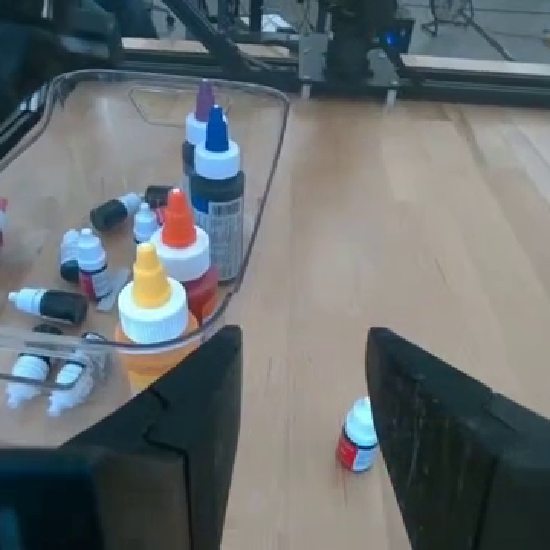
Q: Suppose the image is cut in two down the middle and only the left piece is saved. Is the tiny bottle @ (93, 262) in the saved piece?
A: yes
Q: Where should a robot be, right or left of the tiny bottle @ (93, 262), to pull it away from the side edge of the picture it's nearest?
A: right
